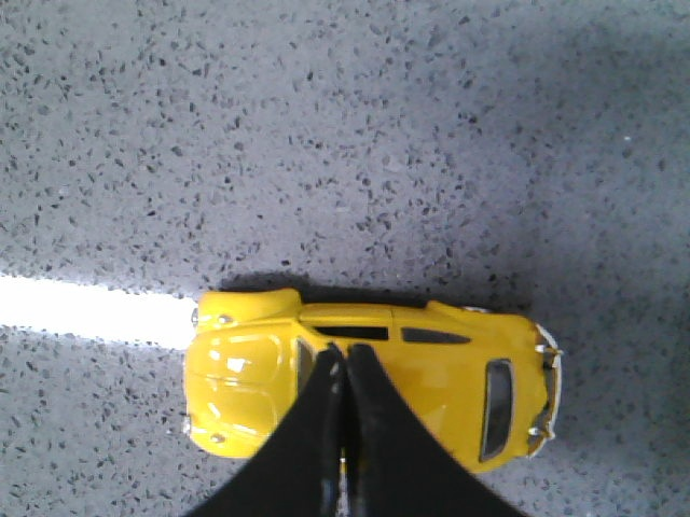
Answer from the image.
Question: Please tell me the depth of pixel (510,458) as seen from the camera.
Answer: ~0.145 m

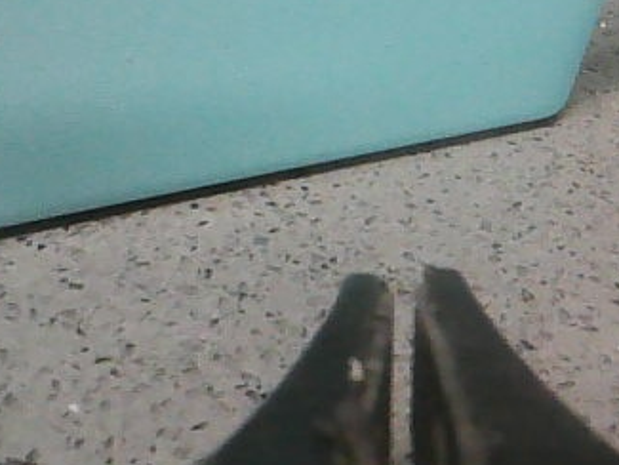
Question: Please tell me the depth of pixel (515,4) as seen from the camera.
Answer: ~0.199 m

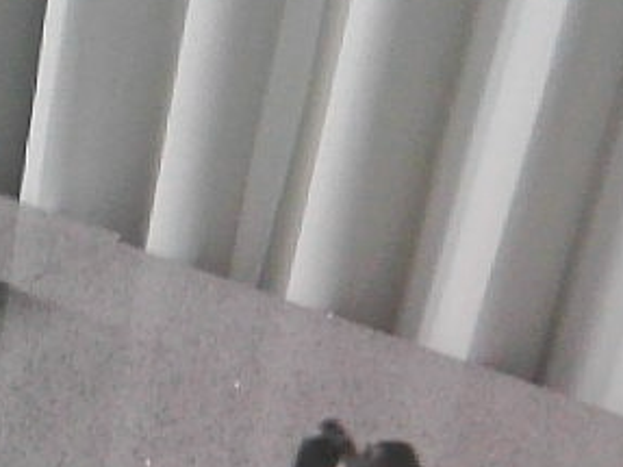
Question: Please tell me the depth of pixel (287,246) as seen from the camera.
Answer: ~0.811 m

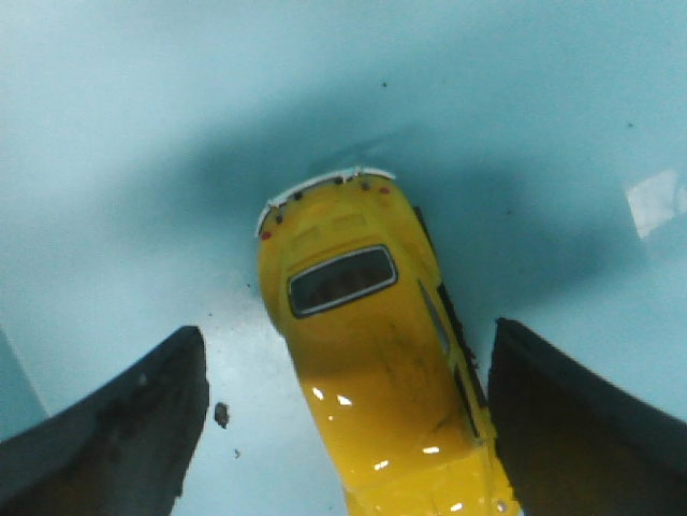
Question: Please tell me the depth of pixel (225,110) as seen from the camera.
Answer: ~0.144 m

